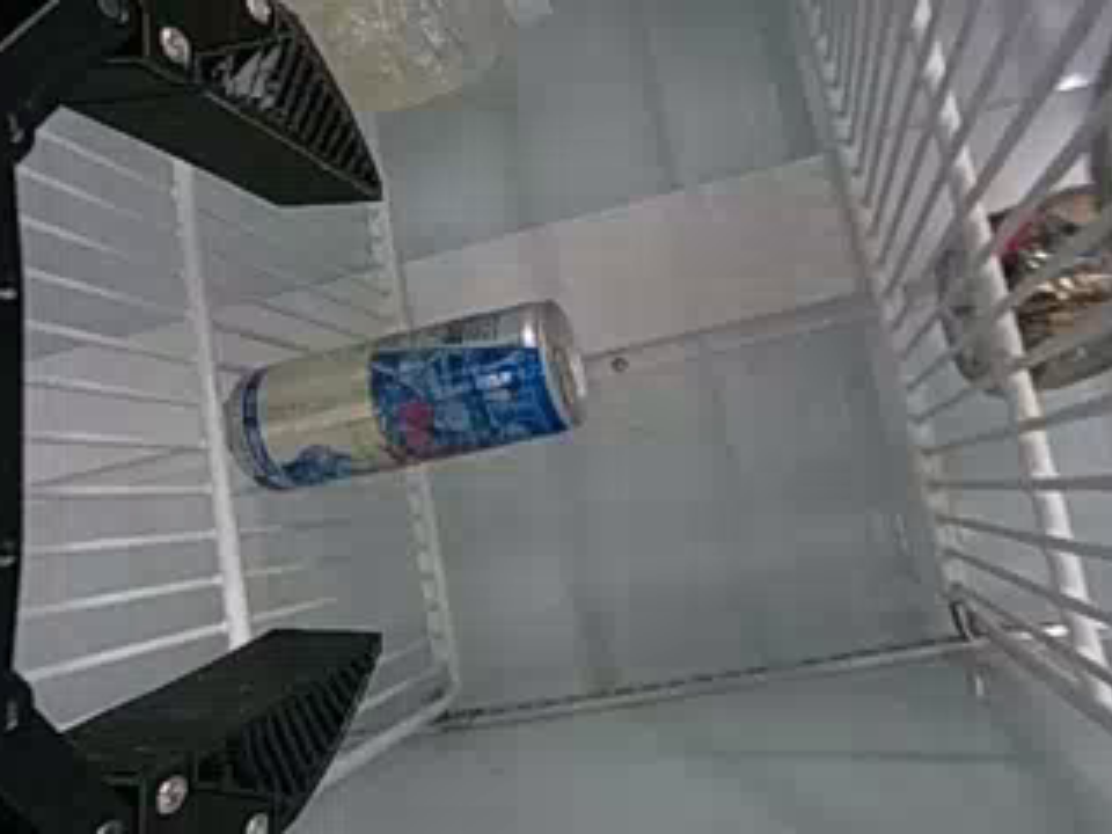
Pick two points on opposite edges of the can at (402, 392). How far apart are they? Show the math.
True size ~ 5.1 cm
Edge pixels: (390, 335), (419, 464)
Size in pixels = sqrt((419 - 390)**2 + (464 - 335)**2) = 132 px
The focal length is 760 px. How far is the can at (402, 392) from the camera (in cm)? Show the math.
Distance from the camera = focal length * true size / size in pixels = 760 * 5.1 / 132 = 29.4 cm
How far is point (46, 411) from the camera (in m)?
0.494
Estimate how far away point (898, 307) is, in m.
0.396
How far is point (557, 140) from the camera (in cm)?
47.8
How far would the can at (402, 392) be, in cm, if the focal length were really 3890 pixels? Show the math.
Distance from the camera = focal length * true size / size in pixels = 3890 * 5.1 / 132 = 150.3 cm
